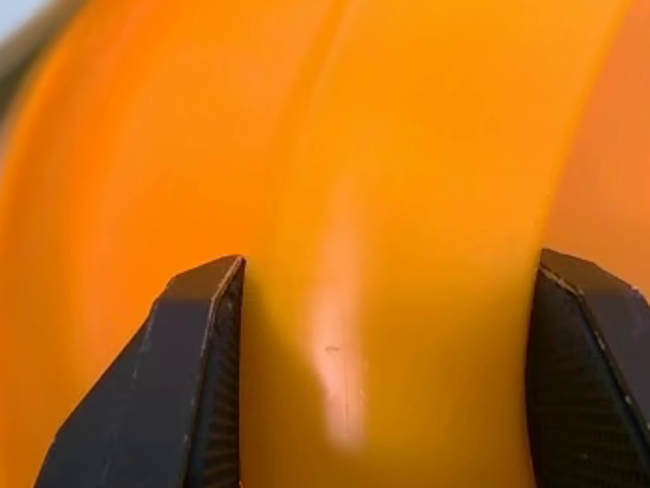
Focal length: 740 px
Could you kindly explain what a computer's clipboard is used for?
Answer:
A clipboard temporarily stores copied or cut data so that it can be pasted elsewhere.
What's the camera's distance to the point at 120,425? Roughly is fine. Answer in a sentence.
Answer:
The camera is 0.07m from the point at 120,425.
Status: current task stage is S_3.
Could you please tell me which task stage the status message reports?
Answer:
The status message reports task stage S_3.
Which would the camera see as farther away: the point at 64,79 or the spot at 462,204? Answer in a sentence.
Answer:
The point at 64,79 is the more distant one.
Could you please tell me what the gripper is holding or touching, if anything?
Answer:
A smooth, glossy orange object
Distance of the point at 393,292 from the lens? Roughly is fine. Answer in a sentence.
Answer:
It's about 0.08m away.
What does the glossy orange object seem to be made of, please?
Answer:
Probably smooth plastic
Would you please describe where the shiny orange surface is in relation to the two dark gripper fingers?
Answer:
Part of the shiny orange surface is between the two dark gripper fingers.
